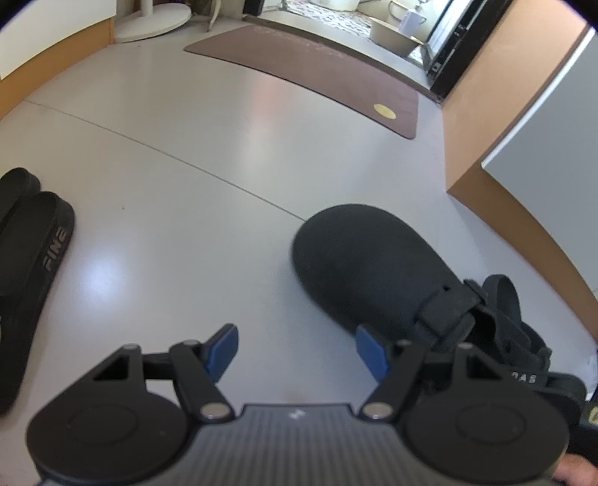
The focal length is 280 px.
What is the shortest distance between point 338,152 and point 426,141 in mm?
270

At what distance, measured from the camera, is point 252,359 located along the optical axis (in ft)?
0.806

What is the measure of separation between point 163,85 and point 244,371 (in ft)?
1.640

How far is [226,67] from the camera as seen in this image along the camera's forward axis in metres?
0.463

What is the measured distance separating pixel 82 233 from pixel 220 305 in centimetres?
18.7

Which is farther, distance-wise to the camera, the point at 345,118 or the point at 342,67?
the point at 342,67

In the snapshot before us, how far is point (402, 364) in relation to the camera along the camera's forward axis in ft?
0.275

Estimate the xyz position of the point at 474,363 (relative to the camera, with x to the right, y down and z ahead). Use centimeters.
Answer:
(6.6, 3.7, 8.3)

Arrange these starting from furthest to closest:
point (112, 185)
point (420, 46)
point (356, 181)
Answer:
point (420, 46), point (356, 181), point (112, 185)

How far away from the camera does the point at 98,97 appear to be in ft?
1.130

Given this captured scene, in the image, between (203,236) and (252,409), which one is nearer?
(252,409)

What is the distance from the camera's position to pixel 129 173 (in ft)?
0.966

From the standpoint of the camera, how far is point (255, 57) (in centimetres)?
51.6

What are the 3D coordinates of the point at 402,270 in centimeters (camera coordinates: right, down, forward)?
(9.8, 0.6, 24.4)

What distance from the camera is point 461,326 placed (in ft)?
0.685

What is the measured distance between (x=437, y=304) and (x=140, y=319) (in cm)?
27.4

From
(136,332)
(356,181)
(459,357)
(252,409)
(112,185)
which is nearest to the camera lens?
(252,409)

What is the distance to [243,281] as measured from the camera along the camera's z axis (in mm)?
278

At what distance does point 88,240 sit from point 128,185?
0.281ft

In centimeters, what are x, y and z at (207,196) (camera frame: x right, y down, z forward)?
(-10.7, -8.1, 31.1)

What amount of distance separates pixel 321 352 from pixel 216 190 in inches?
8.73

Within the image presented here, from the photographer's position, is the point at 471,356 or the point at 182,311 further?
the point at 182,311

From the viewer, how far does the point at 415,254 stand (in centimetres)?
25.4
